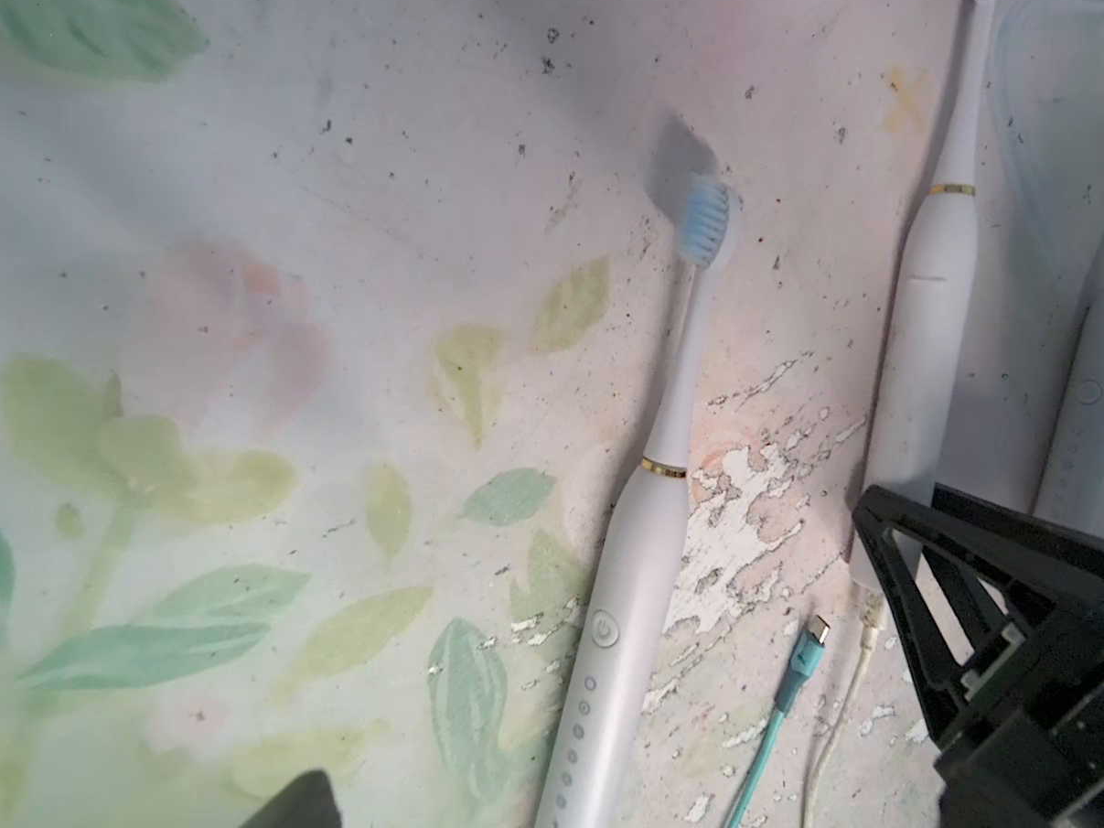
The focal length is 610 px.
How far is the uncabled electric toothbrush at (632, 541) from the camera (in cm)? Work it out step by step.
Real span ≈ 2.3 cm
Edge pixels: (605, 535), (681, 554)
Span in the image = √((681 − 605)² + (554 − 535)²) = 78 px
Depth = focal length × real span / span in the image = 610 × 2.3 / 78 = 18.0 cm
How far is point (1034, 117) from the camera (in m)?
0.23
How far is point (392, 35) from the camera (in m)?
0.14
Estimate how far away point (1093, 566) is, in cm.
18.6
